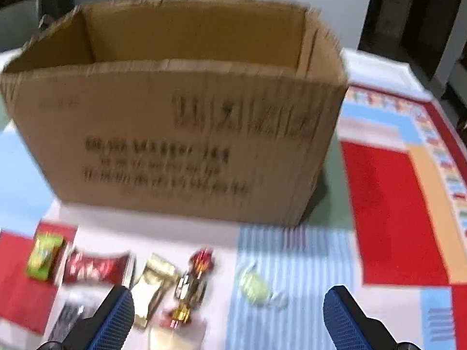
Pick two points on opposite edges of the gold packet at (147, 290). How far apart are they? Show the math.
Actual span ≈ 2.3 cm
Edges: (135, 283), (161, 299)
Span in the image = sqrt((161 - 135)^2 + (299 - 283)^2) = 31 px
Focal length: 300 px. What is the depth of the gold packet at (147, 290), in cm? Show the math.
Distance from the camera = focal length * actual span / span in the image = 300 * 2.3 / 31 = 22.3 cm
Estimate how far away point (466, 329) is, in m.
0.191
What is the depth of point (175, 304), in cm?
21.1
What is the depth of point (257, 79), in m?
0.137
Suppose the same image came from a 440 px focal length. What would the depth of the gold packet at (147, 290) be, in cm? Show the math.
Distance from the camera = focal length * actual span / span in the image = 440 * 2.3 / 31 = 32.6 cm
